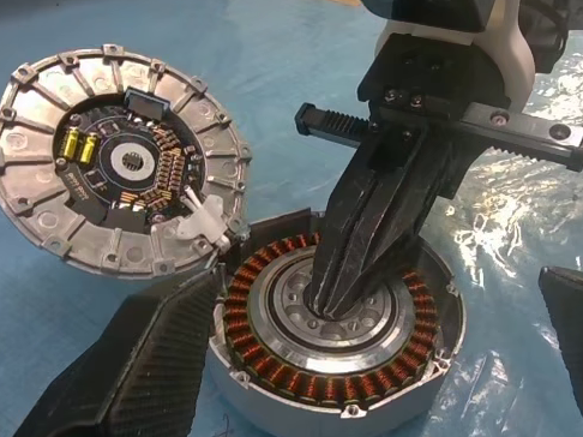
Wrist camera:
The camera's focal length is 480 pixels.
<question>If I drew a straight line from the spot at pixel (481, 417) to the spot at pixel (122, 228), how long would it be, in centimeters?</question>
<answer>roughly 13.9 centimeters</answer>
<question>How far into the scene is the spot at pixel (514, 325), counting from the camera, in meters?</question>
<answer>roughly 0.192 meters</answer>
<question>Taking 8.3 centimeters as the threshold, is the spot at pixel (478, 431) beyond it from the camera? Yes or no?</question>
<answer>yes</answer>
